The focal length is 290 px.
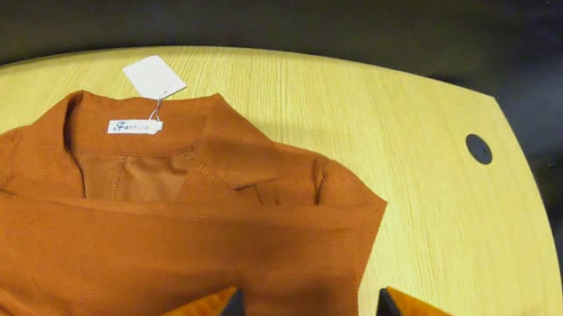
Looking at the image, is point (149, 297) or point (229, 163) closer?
point (149, 297)

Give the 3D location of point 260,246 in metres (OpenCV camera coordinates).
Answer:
(-0.019, 0.084, 0.228)

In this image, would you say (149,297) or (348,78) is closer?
(149,297)

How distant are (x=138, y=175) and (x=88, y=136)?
0.08 metres

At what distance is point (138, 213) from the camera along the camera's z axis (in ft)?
0.74

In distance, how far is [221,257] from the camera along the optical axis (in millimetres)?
217

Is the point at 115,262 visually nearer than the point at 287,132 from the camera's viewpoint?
Yes

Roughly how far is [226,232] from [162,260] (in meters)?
0.06

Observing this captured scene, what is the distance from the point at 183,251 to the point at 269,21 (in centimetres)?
29.7

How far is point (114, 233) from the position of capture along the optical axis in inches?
8.28

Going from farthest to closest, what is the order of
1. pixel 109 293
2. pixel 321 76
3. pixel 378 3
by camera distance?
1. pixel 321 76
2. pixel 378 3
3. pixel 109 293

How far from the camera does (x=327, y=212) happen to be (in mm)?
255

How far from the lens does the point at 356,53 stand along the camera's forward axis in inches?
13.97

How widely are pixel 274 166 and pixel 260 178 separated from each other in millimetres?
21

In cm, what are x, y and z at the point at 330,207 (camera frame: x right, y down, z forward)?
(4.6, 5.2, 25.8)

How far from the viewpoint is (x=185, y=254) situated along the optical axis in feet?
0.70

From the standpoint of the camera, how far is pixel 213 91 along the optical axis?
0.32 meters

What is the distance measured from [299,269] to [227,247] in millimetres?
64

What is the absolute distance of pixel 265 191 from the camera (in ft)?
0.86

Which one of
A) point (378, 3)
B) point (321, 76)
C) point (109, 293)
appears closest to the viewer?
point (109, 293)

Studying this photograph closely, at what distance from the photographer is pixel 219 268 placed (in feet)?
0.69

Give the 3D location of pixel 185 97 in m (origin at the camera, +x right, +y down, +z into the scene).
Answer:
(-0.111, -0.080, 0.307)

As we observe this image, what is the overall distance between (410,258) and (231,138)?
0.752 ft
